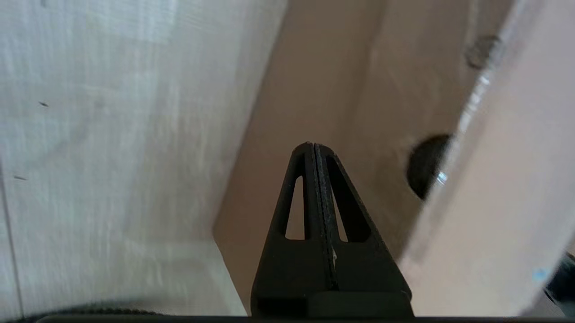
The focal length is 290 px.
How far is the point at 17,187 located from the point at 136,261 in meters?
0.109

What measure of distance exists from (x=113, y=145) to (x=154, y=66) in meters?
0.062

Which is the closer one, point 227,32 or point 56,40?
point 56,40

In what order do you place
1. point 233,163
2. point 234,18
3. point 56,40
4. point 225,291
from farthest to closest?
point 225,291, point 233,163, point 234,18, point 56,40

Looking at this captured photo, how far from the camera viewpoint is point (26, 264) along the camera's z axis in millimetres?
213

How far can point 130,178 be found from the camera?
0.219 meters

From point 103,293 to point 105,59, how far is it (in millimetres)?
203

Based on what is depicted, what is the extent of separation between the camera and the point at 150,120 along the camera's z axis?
20.3 cm

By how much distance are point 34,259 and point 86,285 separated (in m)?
0.049

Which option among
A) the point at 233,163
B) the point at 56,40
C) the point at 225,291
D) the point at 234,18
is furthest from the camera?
the point at 225,291

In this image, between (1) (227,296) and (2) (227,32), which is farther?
(1) (227,296)

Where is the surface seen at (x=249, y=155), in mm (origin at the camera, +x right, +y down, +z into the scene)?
(-28, -7, 235)

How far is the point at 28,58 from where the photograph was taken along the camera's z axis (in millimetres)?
156

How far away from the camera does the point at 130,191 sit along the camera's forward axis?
224 mm

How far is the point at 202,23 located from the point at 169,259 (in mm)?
210

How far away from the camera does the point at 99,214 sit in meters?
0.221

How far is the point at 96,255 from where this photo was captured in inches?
9.34

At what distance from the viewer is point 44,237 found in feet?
0.688

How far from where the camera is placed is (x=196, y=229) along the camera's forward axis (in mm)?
272

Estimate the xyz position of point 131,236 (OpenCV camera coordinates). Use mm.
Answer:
(-127, 60, 244)

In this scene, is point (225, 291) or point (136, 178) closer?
point (136, 178)

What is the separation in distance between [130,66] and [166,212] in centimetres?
12.2

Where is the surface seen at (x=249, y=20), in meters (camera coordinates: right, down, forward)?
(-0.024, -0.099, 0.201)
